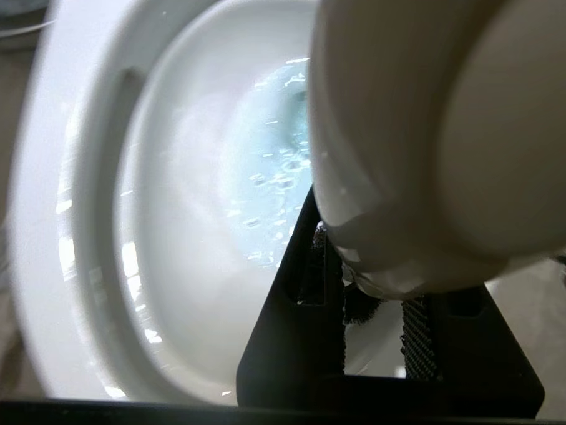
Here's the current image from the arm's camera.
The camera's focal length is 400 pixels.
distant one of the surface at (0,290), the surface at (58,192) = The surface at (0,290).
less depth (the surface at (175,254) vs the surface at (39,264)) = The surface at (39,264).
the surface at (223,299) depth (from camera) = 409 millimeters.
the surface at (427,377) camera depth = 75 millimeters.
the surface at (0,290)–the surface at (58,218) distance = 431 millimeters.
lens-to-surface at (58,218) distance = 315 millimeters.
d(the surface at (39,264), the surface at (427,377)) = 314 millimeters.
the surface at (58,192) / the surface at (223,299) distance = 173 millimeters.
